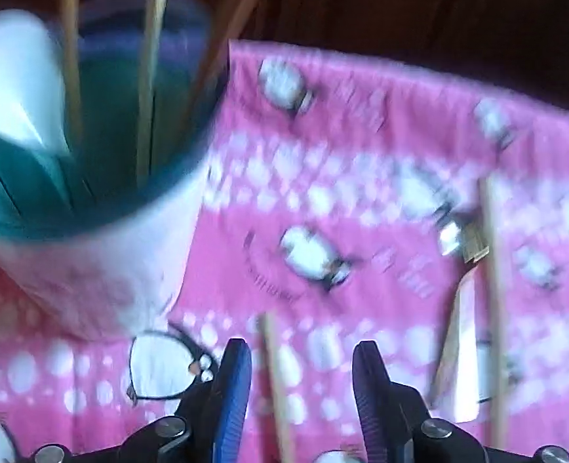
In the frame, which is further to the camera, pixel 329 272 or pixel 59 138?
pixel 329 272

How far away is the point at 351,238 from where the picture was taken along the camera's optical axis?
267 mm

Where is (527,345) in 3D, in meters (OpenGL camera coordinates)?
(0.168, -0.077, -0.235)

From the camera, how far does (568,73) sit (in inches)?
35.44

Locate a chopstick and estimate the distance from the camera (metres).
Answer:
[289, 459], 0.178 metres

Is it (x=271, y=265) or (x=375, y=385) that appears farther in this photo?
(x=271, y=265)

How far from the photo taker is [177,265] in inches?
7.41

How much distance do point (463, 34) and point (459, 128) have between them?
0.723m

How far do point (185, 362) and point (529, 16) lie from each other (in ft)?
3.594

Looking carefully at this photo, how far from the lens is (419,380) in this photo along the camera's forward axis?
0.699ft

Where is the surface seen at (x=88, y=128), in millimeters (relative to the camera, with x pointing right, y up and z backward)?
(-94, 50, -174)

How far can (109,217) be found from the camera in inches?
4.62

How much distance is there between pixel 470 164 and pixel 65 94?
307 mm

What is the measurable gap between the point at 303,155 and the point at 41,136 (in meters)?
0.187

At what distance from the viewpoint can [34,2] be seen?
2.051 ft

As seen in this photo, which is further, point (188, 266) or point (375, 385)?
point (188, 266)

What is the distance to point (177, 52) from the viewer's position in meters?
0.163

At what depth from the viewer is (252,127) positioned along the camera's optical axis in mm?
294
